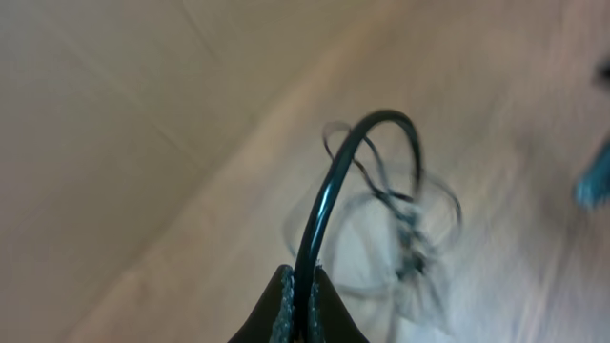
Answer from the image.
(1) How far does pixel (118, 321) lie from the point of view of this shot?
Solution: It's roughly 0.528 m from the lens.
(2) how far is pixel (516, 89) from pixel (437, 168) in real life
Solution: About 0.208 m, straight-line.
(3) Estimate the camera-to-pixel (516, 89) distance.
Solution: I'd estimate 0.542 m.
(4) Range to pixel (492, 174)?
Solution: Close to 0.491 m.
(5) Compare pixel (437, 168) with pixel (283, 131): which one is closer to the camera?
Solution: I'd say pixel (437, 168).
